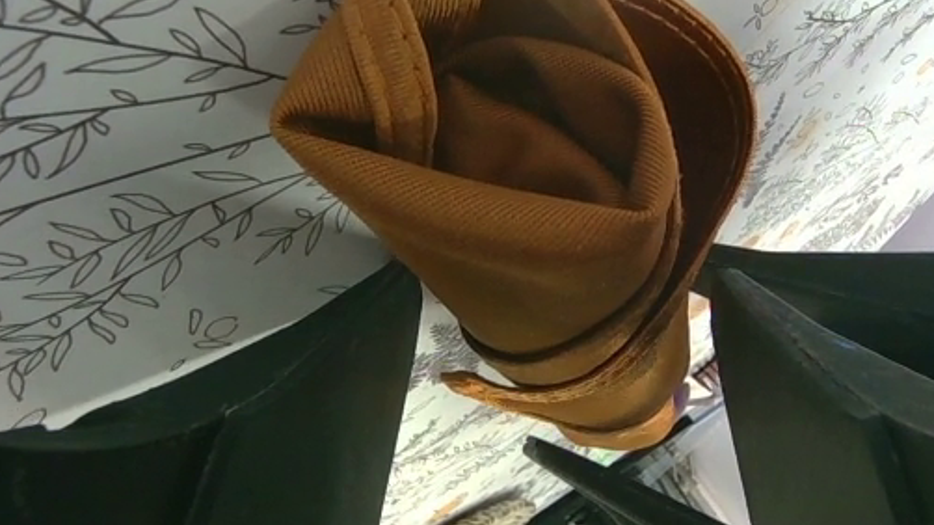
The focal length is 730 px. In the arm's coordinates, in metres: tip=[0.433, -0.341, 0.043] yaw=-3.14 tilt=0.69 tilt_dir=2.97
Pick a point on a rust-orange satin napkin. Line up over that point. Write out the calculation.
Rust-orange satin napkin: at (534, 121)
Where the gripper would land: (500, 213)
Gap right in the picture ≈ -0.003 m
Gap up in the picture ≈ 0.052 m
Picture right, in the arm's axes = (cos(yaw), sin(yaw)) = (cos(-3.14), sin(-3.14)) = (-1.000, -0.002)
Picture up, in the arm's axes = (-sin(yaw), cos(yaw)) = (0.002, -1.000)
Move = gap right × picture right + gap up × picture up = -0.003 × (-1.000, -0.002) + 0.052 × (0.002, -1.000) = (0.003, -0.052) m
New position = tip + move = (0.433, -0.341) + (0.003, -0.052) = (0.436, -0.393) m
Length of the move = √(0.003² + (-0.052)²) = 0.052 m
Lined up before moving (within 0.02 m)? 0.052 ≥ 0.02, so no
